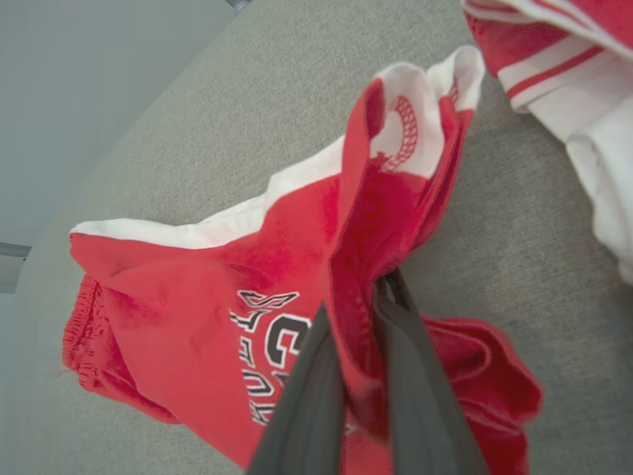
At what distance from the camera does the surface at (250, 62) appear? I'd say 24 centimeters.
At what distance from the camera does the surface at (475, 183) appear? I'd say 12 centimeters.
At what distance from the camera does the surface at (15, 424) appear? I'd say 42 centimeters.
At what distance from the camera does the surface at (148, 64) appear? I'd say 62 centimeters.
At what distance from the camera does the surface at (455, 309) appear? I'd say 12 centimeters.
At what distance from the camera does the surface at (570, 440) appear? I'd say 9 centimeters.
